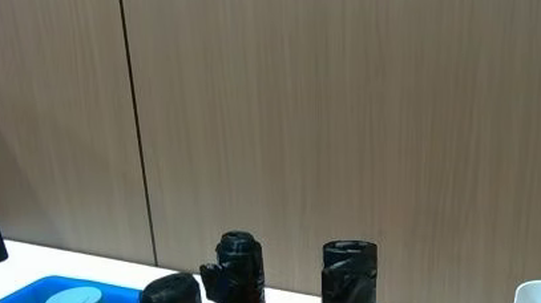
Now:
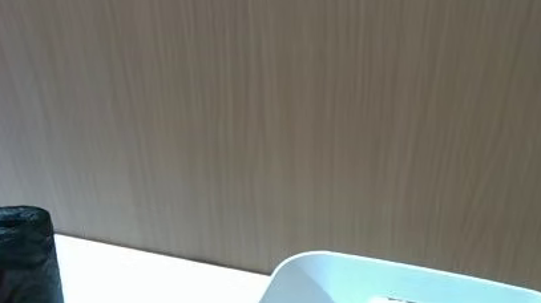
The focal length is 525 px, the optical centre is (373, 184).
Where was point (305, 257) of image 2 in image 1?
[530, 284]
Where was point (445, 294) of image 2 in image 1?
out of view
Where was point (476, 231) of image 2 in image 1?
out of view
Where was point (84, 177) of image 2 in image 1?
[323, 244]
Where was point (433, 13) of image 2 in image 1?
out of view
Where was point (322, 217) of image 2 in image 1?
[516, 270]
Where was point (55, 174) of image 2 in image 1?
[300, 243]
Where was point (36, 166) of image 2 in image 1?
[287, 237]
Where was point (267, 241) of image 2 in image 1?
[468, 292]
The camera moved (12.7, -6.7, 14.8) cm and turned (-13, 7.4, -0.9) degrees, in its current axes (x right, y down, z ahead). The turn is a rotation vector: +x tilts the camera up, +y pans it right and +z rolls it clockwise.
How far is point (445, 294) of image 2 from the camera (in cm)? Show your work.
Same point in image 1: out of view, so can't triangulate
Estimated depth ~ 35.0 cm
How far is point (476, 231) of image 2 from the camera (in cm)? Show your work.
Same point in image 1: out of view, so can't triangulate
Estimated depth ~ 43.3 cm
